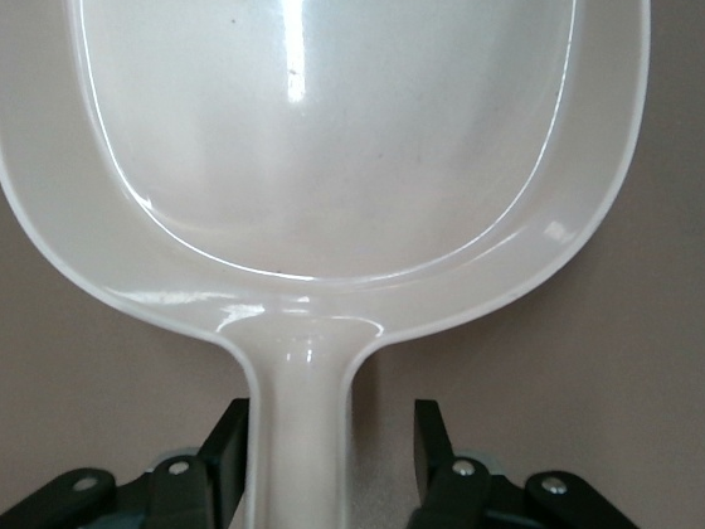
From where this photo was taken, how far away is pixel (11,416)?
Approximately 221 millimeters.

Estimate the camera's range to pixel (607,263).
That's 205 millimeters.

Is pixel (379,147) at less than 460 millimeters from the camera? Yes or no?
Yes.

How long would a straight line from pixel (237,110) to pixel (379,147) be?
I get 62 millimeters.

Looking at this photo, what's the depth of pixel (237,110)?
Depth: 207 millimeters.

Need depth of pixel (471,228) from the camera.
Estimated at 202 millimeters.

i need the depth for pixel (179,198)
The depth is 208 millimeters.

